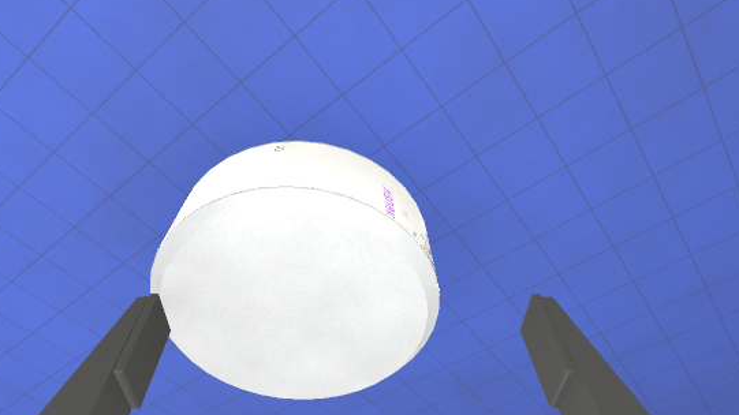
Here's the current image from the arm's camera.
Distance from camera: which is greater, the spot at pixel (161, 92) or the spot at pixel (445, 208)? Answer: The spot at pixel (445, 208).
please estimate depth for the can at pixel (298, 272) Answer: 121 millimeters.
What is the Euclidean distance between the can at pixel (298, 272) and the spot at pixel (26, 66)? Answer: 95 millimeters.
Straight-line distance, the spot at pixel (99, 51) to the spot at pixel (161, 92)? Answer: 18 millimeters.
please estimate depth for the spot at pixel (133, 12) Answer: 117 millimeters.
